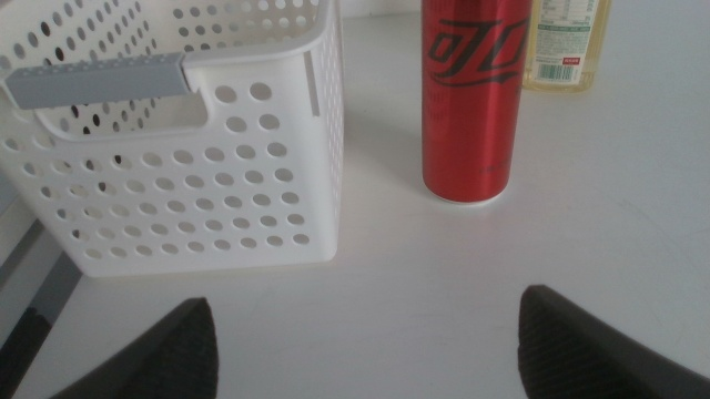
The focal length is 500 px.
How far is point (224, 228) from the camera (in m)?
0.278
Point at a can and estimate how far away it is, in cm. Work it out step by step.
Location: (472, 94)
Opposite edges: (422, 101), (518, 101)
Span in pixels = 518 - 422 = 96 px
True span: about 5.3 cm
Distance from the camera = focal length * true span / span in pixels = 500 * 5.3 / 96 = 27.6 cm
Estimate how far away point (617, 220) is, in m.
0.302
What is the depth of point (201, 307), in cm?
10.9
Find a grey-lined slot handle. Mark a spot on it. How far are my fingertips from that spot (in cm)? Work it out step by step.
Where the fingertips would meet: pixel (371, 330), depth: about 11.9 cm
Grey-lined slot handle: pixel (100, 83), depth: about 20.8 cm
Ahead = object depth - fingertip depth = 20.8 - 11.9 = 8.9 cm
Right of the fingertips: about -10.8 cm
Down from the fingertips: about -7.9 cm
Straight-line distance = sqrt(ahead^2 + right^2 + down^2) = sqrt(8.9^2 + (-10.8)^2 + (-7.9)^2) = 16.1 cm
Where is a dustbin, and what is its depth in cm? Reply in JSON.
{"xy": [200, 166], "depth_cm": 24.6}
